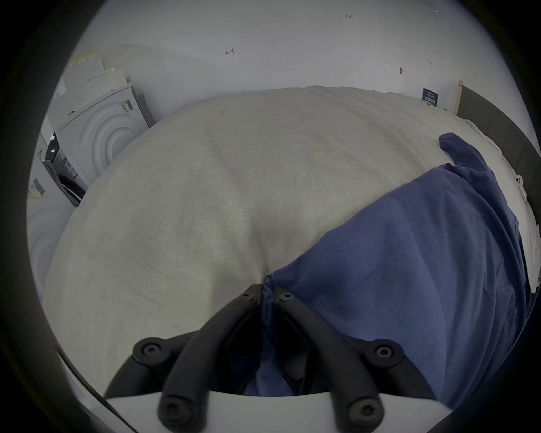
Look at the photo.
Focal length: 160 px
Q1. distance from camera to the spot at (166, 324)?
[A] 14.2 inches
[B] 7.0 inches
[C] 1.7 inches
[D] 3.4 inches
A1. D

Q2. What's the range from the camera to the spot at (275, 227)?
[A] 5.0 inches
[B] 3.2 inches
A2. A

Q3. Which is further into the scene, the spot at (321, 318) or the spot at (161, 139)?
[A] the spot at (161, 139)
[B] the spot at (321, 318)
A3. A

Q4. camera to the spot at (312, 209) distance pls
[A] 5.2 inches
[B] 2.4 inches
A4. A

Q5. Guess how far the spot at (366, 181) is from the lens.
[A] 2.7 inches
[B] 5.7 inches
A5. B

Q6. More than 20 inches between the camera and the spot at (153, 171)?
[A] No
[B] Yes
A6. A

